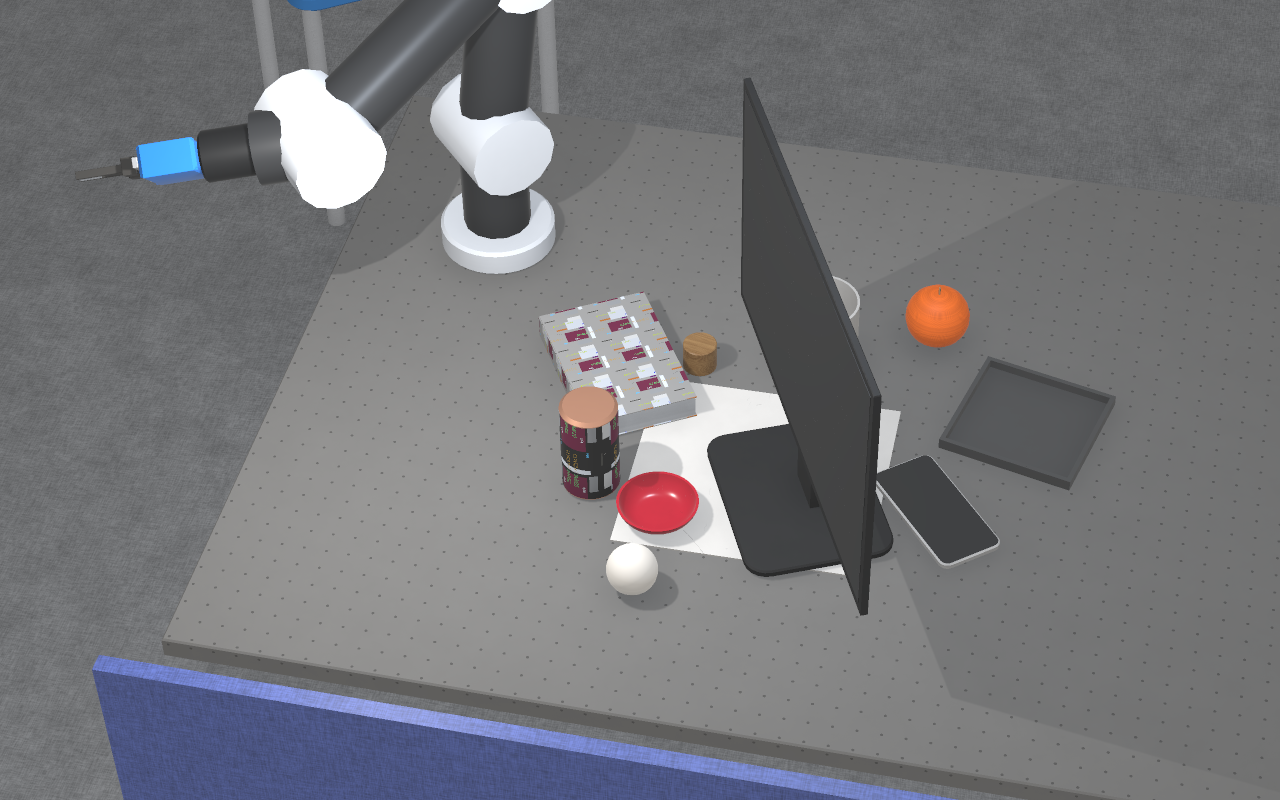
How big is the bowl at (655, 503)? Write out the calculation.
Actual size ≈ 9.2 cm
Endpoints: (616, 503), (698, 503)
Apparent size = 698 - 616 = 82 px
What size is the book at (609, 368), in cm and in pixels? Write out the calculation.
Actual size ≈ 14.0 cm
Endpoints: (565, 389), (668, 342)
Apparent size = √((668 - 565)² + (389 - 342)²) = 113 px
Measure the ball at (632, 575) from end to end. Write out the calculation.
Actual size ≈ 5.5 cm
Endpoints: (632, 543), (632, 594)
Apparent size = 594 - 543 = 51 px
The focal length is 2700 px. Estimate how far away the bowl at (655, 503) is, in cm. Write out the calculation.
Distance from the camera = focal length × actual size / apparent size = 2700 × 9.2 / 82 = 302.9 cm
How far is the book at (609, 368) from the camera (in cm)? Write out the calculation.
Distance from the camera = focal length × actual size / apparent size = 2700 × 14.0 / 113 = 334.5 cm
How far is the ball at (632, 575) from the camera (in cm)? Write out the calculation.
Distance from the camera = focal length × actual size / apparent size = 2700 × 5.5 / 51 = 291.2 cm
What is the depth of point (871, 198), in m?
3.424
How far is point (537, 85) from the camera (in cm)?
469.9
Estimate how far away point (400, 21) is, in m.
2.998
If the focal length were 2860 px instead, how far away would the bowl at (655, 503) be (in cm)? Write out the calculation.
Distance from the camera = focal length × actual size / apparent size = 2860 × 9.2 / 82 = 320.9 cm
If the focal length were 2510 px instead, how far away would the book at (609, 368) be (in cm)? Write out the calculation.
Distance from the camera = focal length × actual size / apparent size = 2510 × 14.0 / 113 = 311.0 cm
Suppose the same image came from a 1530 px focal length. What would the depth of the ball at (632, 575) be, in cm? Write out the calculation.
Distance from the camera = focal length × actual size / apparent size = 1530 × 5.5 / 51 = 165.0 cm
